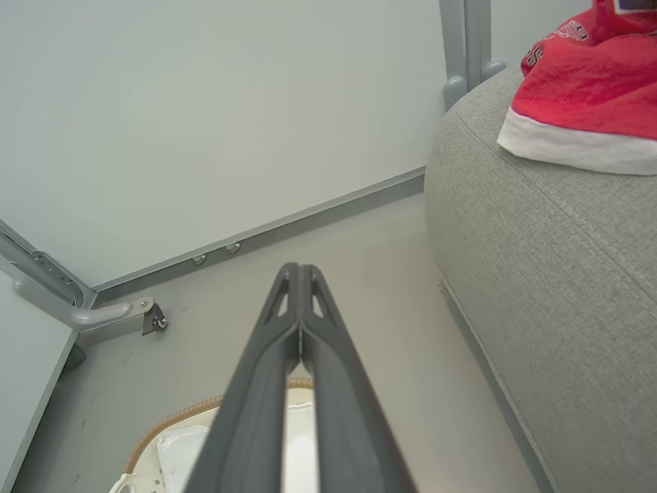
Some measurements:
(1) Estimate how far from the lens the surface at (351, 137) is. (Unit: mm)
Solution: 653
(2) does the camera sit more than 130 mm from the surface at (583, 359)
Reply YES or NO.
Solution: YES.
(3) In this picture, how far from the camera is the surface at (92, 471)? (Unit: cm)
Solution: 54.7
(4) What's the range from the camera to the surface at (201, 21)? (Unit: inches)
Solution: 19.1
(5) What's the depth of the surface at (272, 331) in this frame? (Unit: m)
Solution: 0.077
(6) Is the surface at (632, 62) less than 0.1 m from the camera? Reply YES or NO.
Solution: NO.
